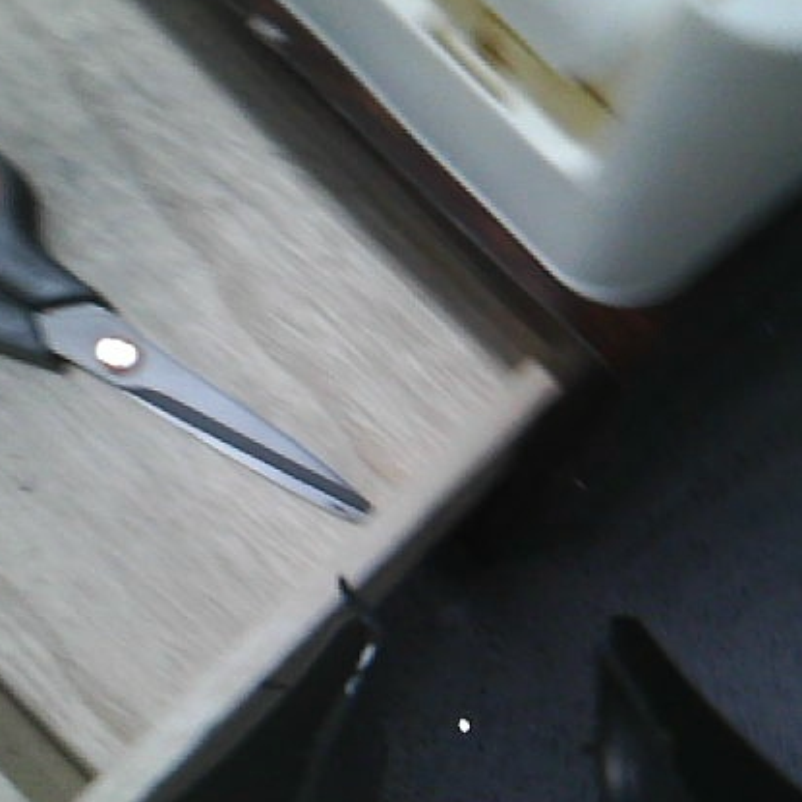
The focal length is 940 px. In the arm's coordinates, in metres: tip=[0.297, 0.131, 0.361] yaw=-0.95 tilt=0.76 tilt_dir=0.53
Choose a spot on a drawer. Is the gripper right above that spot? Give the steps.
Drawer: pixel (95, 582)
Spot straight below the gripper: (452, 780)
Offset right in the picture ~ -0.090 m
Offset up in the picture ~ 0.043 m
Picture right, in the arm's axes = (cos(yaw), sin(yaw)) = (cos(-0.95), sin(-0.95)) = (0.582, -0.813)
Picture up, in the arm's axes = (-sin(yaw), cos(yaw)) = (0.813, 0.582)
Move = offset right * picture right + offset up * picture up = -0.090 * (0.582, -0.813) + 0.043 * (0.813, 0.582) = (-0.017, 0.098) m
New position = tip + move = (0.297, 0.131) + (-0.017, 0.098) = (0.280, 0.229) m
Length of the move = sqrt((-0.017)**2 + 0.098**2) = 0.099 m
Lined up (within 0.02 m)? 0.099 >= 0.02, so no
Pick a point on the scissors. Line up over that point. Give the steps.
Scissors: pixel (4, 300)
Spot straight below the gripper: (452, 780)
Offset right in the picture ~ -0.119 m
Offset up in the picture ~ 0.116 m
Picture right, in the arm's axes = (cos(yaw), sin(yaw)) = (cos(-0.95), sin(-0.95)) = (0.582, -0.813)
Picture up, in the arm's axes = (-sin(yaw), cos(yaw)) = (0.813, 0.582)
Move = offset right * picture right + offset up * picture up = -0.119 * (0.582, -0.813) + 0.116 * (0.813, 0.582) = (0.025, 0.164) m
New position = tip + move = (0.297, 0.131) + (0.025, 0.164) = (0.322, 0.295) m
Length of the move = sqrt(0.025**2 + 0.164**2) = 0.166 m
Lined up to begin with (within 0.02 m)? 0.166 >= 0.02, so no
